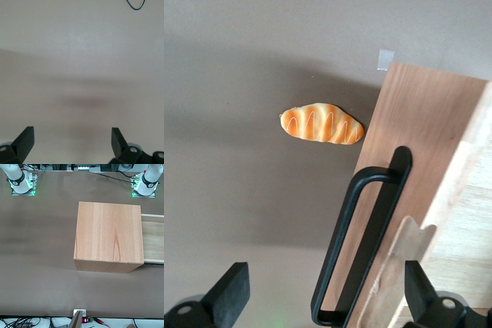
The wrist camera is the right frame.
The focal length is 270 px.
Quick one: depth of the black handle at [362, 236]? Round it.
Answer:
24 cm
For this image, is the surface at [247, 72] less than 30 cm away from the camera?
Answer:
nope
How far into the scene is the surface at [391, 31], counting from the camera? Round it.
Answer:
40 cm
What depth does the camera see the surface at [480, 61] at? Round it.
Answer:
44 cm
